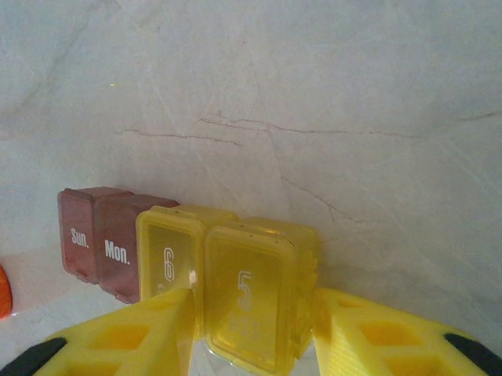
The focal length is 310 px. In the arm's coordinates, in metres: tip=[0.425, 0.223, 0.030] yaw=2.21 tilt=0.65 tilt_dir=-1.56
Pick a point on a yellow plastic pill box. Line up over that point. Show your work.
Yellow plastic pill box: pixel (260, 258)
Spot straight below the gripper: (252, 305)
Offset right in the image ~ 0.009 m
Offset up in the image ~ 0.018 m
Image right, in the arm's axes = (cos(yaw), sin(yaw)) = (cos(2.21), sin(2.21)) = (-0.597, 0.803)
Image up, in the arm's axes = (-sin(yaw), cos(yaw)) = (-0.803, -0.597)
Move = offset right * image right + offset up * image up = 0.009 * (-0.597, 0.803) + 0.018 * (-0.803, -0.597) = (-0.020, -0.004) m
New position = tip + move = (0.425, 0.223) + (-0.020, -0.004) = (0.405, 0.219) m
Distance to move = sqrt((-0.020)**2 + (-0.004)**2) = 0.02040 m
Already lined up (within 0.02 m)? 0.02040 >= 0.02, so no
